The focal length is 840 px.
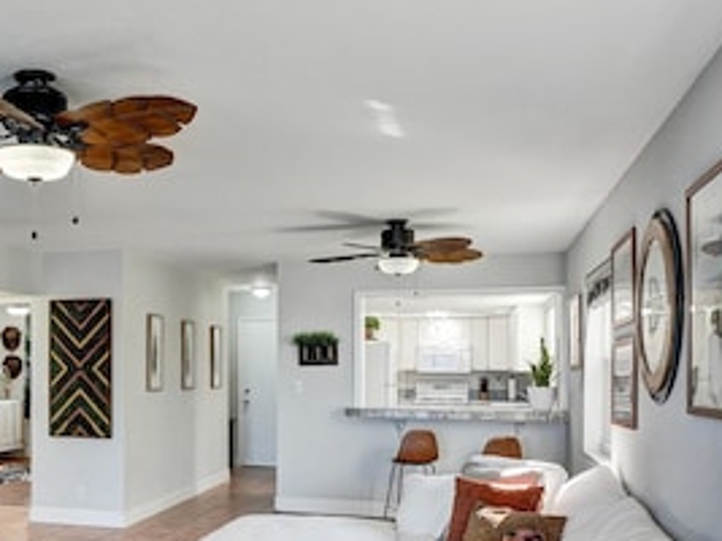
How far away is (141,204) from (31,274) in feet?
7.64

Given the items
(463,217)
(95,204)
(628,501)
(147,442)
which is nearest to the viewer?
(628,501)

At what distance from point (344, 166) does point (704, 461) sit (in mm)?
2254

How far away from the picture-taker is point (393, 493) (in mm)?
7813

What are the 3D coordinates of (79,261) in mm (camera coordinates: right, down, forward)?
(-2456, -91, 7071)

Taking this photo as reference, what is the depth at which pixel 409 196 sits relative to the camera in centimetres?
530

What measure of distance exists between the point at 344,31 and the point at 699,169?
4.46 ft

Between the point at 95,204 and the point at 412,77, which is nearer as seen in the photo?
the point at 412,77

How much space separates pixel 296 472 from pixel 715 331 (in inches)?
222

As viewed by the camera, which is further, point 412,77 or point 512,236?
point 512,236

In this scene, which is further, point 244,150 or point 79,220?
point 79,220

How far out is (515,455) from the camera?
23.5ft

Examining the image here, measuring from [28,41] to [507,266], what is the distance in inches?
235

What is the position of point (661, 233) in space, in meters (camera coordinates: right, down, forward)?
(1.15, -0.12, 3.67)

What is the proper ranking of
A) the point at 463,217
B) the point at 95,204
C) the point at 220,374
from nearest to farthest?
the point at 95,204, the point at 463,217, the point at 220,374

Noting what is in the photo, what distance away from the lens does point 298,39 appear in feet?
9.28

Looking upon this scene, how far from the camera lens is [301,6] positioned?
8.49ft

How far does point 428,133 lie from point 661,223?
1.03 meters

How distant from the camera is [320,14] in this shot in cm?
265

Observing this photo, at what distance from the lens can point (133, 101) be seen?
2.55m

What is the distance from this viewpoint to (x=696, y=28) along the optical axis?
2939 millimetres

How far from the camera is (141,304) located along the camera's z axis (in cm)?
734

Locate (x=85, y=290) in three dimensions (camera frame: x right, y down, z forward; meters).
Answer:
(-2.39, 0.17, 7.01)
